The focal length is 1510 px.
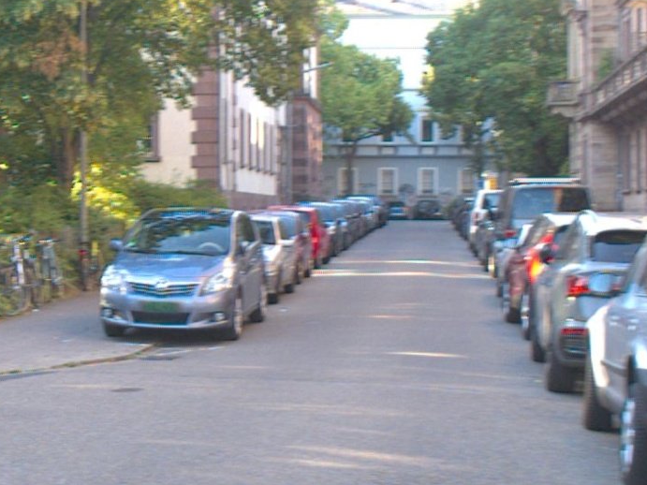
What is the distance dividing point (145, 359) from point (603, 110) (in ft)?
120

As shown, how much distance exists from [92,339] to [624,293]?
32.1 ft

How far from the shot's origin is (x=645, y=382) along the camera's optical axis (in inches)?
359

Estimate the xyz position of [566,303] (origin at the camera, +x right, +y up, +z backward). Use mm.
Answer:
(2155, -518, -13982)

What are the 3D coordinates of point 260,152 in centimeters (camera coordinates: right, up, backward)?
(-278, 379, -6682)

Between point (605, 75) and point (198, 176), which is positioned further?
point (605, 75)

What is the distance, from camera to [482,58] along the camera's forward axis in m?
71.1

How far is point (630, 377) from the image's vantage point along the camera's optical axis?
9901 mm

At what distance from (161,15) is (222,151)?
75.8 feet

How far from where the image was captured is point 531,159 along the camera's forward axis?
7422 centimetres

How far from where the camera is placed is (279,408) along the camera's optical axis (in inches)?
497

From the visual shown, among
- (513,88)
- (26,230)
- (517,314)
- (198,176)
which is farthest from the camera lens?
(513,88)

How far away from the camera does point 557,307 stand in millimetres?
14184

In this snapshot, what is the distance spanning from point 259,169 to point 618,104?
2031 cm

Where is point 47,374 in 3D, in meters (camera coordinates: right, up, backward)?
(-2.93, -1.35, -15.86)

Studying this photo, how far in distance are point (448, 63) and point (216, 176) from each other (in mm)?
23705

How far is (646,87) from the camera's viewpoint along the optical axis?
4284 centimetres

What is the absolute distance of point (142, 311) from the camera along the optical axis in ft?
61.3

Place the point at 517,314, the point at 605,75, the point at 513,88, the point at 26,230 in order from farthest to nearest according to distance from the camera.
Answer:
the point at 513,88 → the point at 605,75 → the point at 26,230 → the point at 517,314

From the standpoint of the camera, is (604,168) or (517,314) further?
(604,168)

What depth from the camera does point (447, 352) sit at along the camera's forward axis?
1812 centimetres

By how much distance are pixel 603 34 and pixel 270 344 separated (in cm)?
3975
